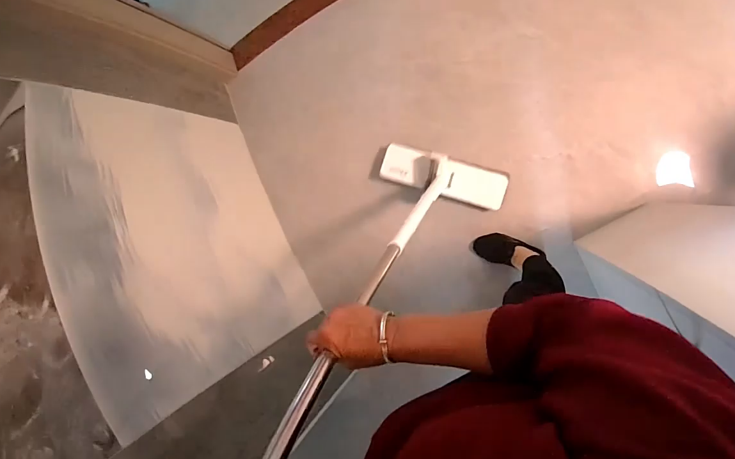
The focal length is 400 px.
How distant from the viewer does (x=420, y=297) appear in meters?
1.344

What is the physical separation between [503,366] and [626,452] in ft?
0.687

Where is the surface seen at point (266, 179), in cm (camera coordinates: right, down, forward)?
(-39.6, -19.2, 148.9)

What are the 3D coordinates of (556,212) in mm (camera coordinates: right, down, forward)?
(595, -60, 1149)

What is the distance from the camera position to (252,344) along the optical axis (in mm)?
987

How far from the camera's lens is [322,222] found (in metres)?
1.415

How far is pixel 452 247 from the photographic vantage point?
127.6 cm

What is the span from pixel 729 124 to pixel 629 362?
1405 mm

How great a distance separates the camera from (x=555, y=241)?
1.175 metres

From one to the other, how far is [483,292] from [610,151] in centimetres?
65.3

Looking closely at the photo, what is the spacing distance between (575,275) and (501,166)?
434 mm

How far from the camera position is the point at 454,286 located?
130.2 centimetres

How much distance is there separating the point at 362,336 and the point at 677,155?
4.031ft

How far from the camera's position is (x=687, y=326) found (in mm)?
391

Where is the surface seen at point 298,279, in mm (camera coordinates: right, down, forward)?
(-245, 168, 1362)

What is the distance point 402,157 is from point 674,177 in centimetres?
92.9

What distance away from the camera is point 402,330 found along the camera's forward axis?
42.4 centimetres

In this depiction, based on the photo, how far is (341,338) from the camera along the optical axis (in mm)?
437
